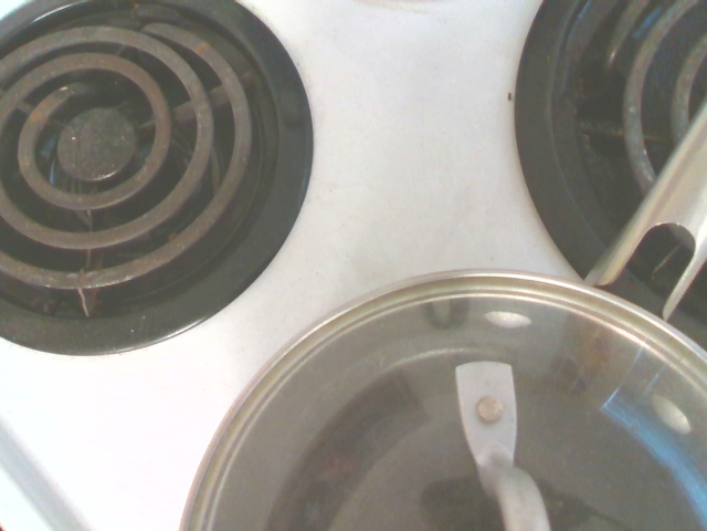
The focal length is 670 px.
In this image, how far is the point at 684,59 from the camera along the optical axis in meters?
0.288

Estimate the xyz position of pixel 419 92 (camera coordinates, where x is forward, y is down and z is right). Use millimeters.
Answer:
(304, -76, 29)

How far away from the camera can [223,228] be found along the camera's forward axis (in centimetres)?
28.6

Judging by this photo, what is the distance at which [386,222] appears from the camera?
0.949 feet

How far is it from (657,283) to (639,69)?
0.092 m

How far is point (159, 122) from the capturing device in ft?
0.972

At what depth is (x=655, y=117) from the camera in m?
0.286

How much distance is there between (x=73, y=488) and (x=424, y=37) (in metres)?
0.244

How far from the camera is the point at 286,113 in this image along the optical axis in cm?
30.0

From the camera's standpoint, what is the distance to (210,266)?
283 mm

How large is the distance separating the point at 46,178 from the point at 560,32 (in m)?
0.234

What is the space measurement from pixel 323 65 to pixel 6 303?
0.171m

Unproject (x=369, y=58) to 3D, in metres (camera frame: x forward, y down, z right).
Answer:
(0.309, -0.092, 0.007)

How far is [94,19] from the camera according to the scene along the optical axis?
316mm
